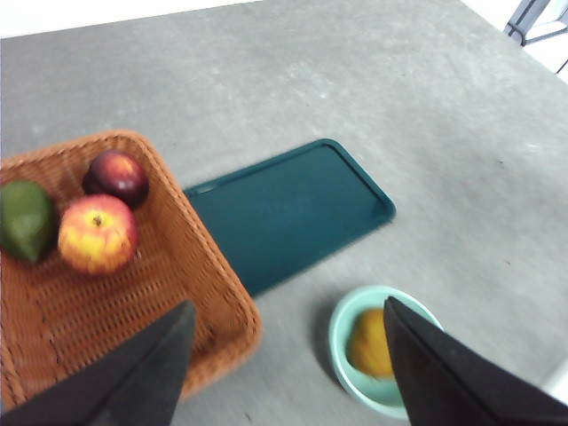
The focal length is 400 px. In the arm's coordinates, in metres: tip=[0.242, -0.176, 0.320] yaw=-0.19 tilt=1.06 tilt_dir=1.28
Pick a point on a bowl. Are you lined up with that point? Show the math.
Bowl: pixel (338, 329)
Where the gripper would land if it went straight down: below the picture
Gap right in the picture ≈ 0.096 m
Gap up in the picture ≈ 0.119 m
Picture right, in the arm's axes = (cos(yaw), sin(yaw)) = (cos(-0.19), sin(-0.19)) = (0.982, -0.189)
Picture up, in the arm's axes = (-sin(yaw), cos(yaw)) = (0.189, 0.982)
Move = gap right × picture right + gap up × picture up = 0.096 × (0.982, -0.189) + 0.119 × (0.189, 0.982) = (0.117, 0.099) m
Target = tip + move = (0.242, -0.176) + (0.117, 0.099) = (0.359, -0.077) m
Length of the move = √(0.117² + 0.099²) = 0.153 m
Lined up (within 0.02 m)? 0.153 ≥ 0.02, so no
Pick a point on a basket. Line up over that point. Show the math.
Basket: pixel (107, 310)
Where the gripper would land if it went straight down: below the picture
Gap right in the picture ≈ -0.135 m
Gap up in the picture ≈ 0.124 m
Picture right, in the arm's axes = (cos(yaw), sin(yaw)) = (cos(-0.19), sin(-0.19)) = (0.982, -0.189)
Picture up, in the arm's axes = (-sin(yaw), cos(yaw)) = (0.189, 0.982)
Move = gap right × picture right + gap up × picture up = -0.135 × (0.982, -0.189) + 0.124 × (0.189, 0.982) = (-0.109, 0.147) m
Target = tip + move = (0.242, -0.176) + (-0.109, 0.147) = (0.133, -0.029) m
Length of the move = √((-0.109)² + 0.147²) = 0.183 m
Lined up to begin with (within 0.02 m)? 0.183 ≥ 0.02, so no
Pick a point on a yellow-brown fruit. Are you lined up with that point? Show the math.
Yellow-brown fruit: pixel (372, 342)
Where the gripper would land if it went straight down: below the picture
Gap right in the picture ≈ 0.124 m
Gap up in the picture ≈ 0.099 m
Picture right, in the arm's axes = (cos(yaw), sin(yaw)) = (cos(-0.19), sin(-0.19)) = (0.982, -0.189)
Picture up, in the arm's axes = (-sin(yaw), cos(yaw)) = (0.189, 0.982)
Move = gap right × picture right + gap up × picture up = 0.124 × (0.982, -0.189) + 0.099 × (0.189, 0.982) = (0.140, 0.074) m
Target = tip + move = (0.242, -0.176) + (0.140, 0.074) = (0.382, -0.102) m
Length of the move = √(0.140² + 0.074²) = 0.158 m
Lined up (within 0.02 m)? 0.158 ≥ 0.02, so no
